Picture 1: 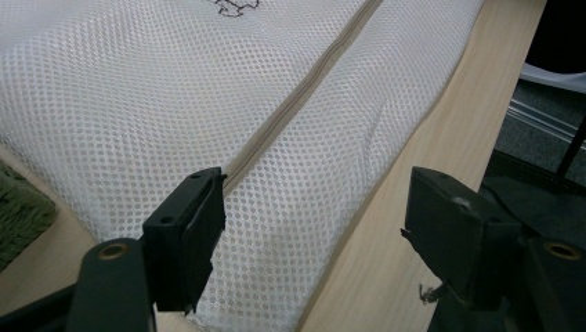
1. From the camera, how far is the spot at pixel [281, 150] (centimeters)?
18.4 centimetres.
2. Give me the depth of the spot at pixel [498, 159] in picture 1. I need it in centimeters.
32.5 centimetres.
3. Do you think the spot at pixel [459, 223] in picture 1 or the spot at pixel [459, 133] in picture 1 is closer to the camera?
The spot at pixel [459, 223] in picture 1.
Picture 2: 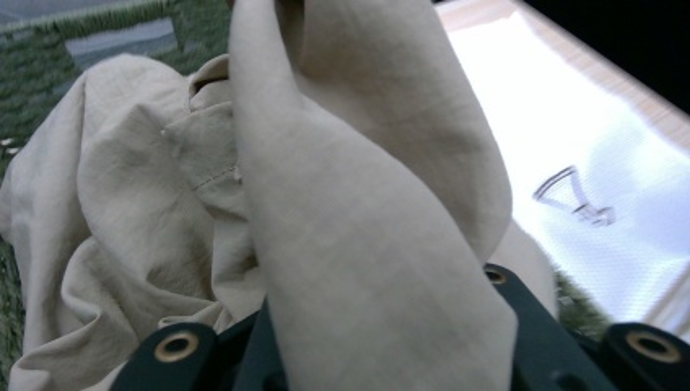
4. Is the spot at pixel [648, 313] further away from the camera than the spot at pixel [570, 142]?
No.
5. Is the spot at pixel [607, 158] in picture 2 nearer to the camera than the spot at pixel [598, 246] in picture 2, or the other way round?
The spot at pixel [598, 246] in picture 2.
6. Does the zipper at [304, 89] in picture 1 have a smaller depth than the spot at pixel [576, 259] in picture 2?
Yes.
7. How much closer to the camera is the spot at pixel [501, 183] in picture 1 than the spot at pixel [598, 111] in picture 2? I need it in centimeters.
15.6 centimetres.
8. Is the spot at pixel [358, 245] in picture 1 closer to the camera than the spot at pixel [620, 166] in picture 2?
Yes.
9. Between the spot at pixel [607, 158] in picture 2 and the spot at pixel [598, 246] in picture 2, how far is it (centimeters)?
12.1 centimetres.
